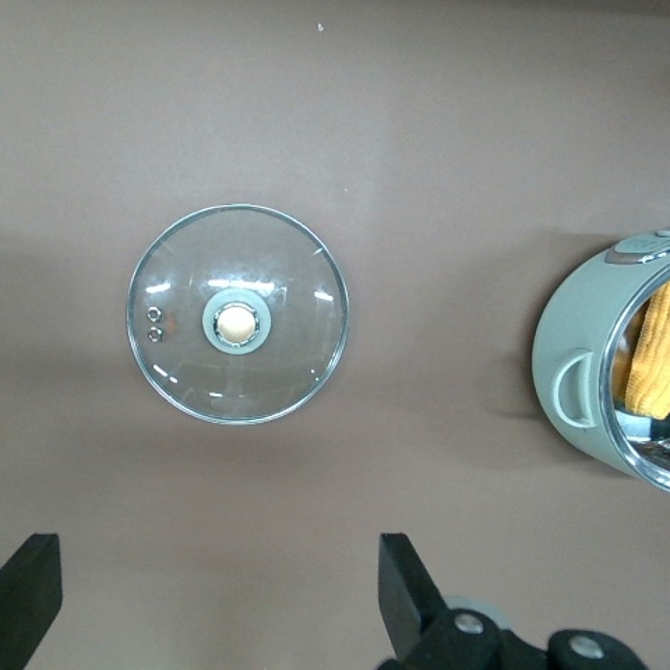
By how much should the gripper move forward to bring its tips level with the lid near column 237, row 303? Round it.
0.40m

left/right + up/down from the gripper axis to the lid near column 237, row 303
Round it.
0.01m to the left, 0.07m up

